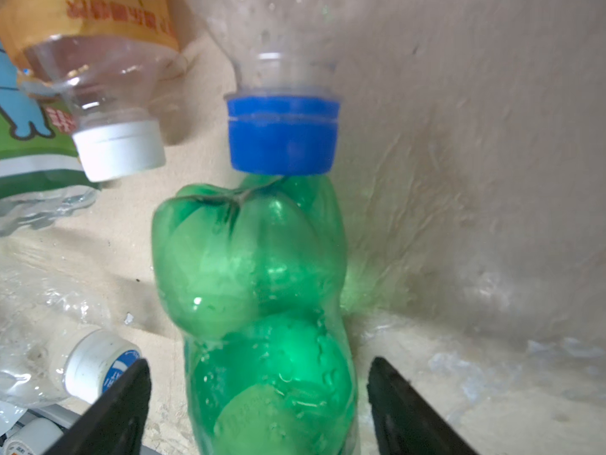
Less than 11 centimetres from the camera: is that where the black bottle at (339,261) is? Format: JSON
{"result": null}

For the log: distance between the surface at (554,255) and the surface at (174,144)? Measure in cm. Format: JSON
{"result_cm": 14.9}

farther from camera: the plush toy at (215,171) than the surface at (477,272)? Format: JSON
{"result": null}

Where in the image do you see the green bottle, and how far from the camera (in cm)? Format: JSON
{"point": [253, 284], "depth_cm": 7.3}

